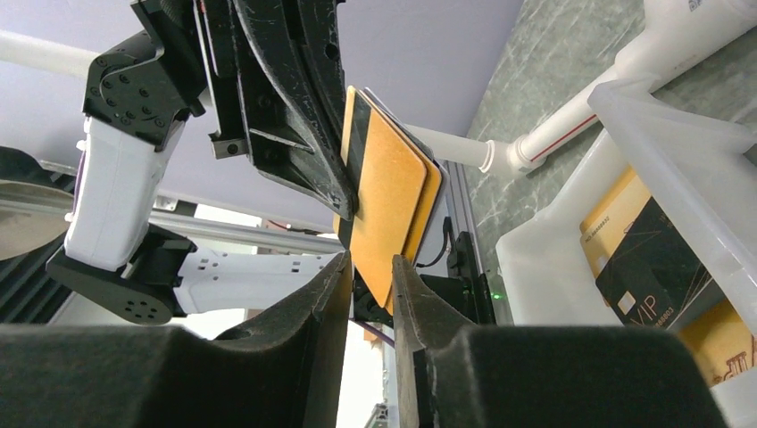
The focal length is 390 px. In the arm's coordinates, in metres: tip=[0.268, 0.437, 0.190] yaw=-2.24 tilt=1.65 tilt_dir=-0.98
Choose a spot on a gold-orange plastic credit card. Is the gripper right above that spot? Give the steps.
Gold-orange plastic credit card: at (385, 164)
Spot straight below the gripper: (745, 332)
Gap right in the picture ≈ 0.034 m (as if seen from straight overhead; perspective puts the point's pixel left of the landing spot)
Gap up in the picture ≈ 0.015 m
Picture right, in the arm's axes = (cos(yaw), sin(yaw)) = (cos(-2.24), sin(-2.24)) = (-0.620, -0.784)
Picture up, in the arm's axes = (-sin(yaw), cos(yaw)) = (0.784, -0.620)
Move = gap right * picture right + gap up * picture up = 0.034 * (-0.620, -0.784) + 0.015 * (0.784, -0.620) = (-0.009, -0.036) m
Target = tip + move = (0.268, 0.437) + (-0.009, -0.036) = (0.259, 0.401) m
Distance to move = sqrt((-0.009)^2 + (-0.036)^2) = 0.037 m
Lined up (within 0.02 m)? 0.037 >= 0.02, so no
